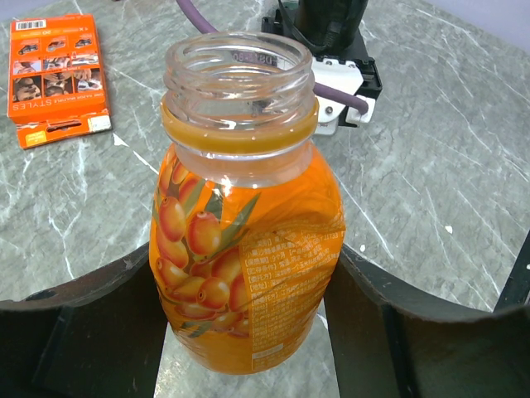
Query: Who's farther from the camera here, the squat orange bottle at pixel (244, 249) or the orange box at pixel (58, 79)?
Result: The orange box.
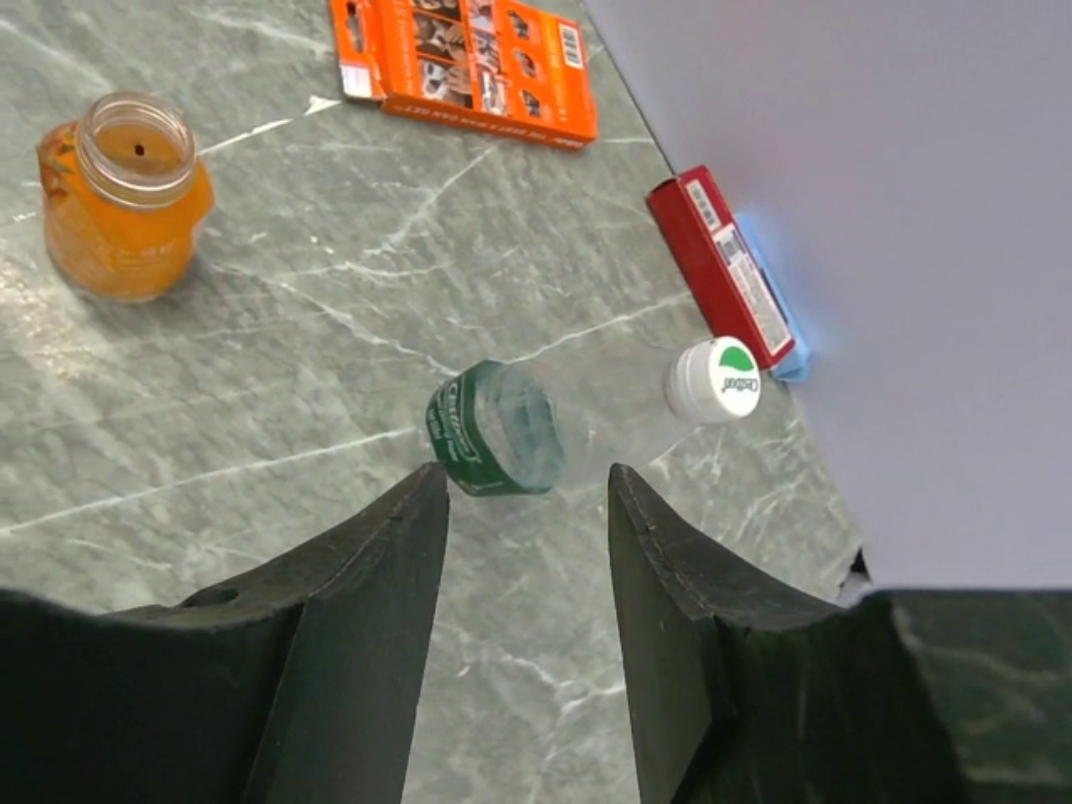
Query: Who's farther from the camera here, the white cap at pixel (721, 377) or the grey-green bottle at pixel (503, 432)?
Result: The grey-green bottle.
